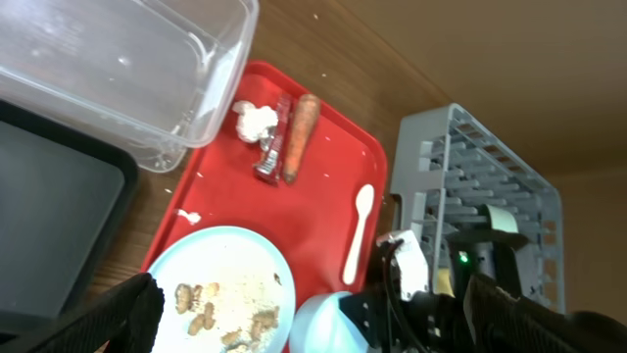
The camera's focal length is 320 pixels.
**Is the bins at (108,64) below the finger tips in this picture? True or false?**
False.

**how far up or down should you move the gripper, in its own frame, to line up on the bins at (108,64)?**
Up 33 millimetres.

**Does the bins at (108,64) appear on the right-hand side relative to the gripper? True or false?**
False.

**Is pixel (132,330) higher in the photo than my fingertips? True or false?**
False.

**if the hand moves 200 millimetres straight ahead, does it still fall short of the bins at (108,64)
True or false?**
True.

